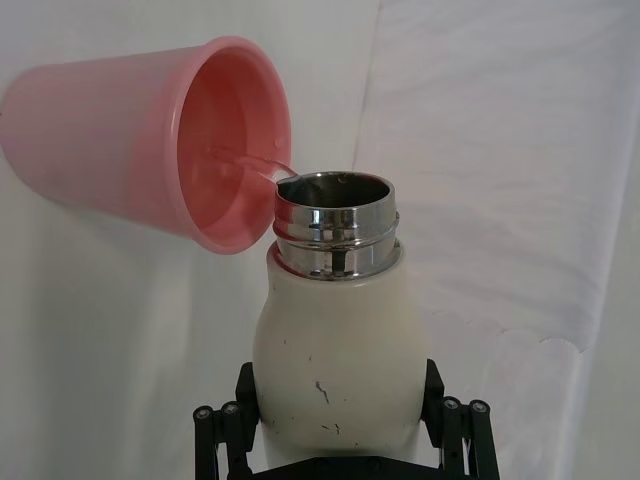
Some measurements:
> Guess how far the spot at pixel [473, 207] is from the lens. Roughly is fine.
47 centimetres.
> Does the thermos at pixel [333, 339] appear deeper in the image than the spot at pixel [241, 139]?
Nope.
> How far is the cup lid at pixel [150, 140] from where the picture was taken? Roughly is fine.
10 centimetres.
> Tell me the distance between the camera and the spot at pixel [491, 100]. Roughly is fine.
47 centimetres.
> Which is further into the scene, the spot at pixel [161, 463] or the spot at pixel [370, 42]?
The spot at pixel [370, 42].
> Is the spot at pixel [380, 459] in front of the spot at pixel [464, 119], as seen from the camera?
Yep.
